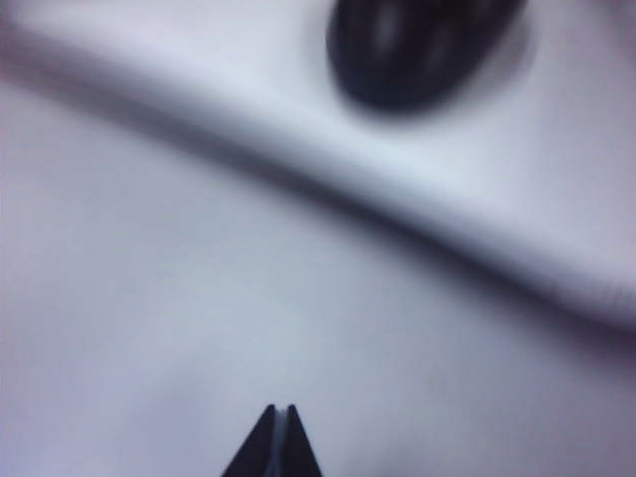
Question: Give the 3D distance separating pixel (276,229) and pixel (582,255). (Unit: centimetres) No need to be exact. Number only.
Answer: 11

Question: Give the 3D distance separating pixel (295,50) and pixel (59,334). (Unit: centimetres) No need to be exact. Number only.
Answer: 14

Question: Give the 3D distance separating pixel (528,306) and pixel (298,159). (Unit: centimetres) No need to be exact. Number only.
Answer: 11

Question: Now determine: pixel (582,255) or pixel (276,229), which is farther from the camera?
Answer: pixel (276,229)

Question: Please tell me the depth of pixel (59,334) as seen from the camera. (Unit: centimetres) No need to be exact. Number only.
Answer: 17

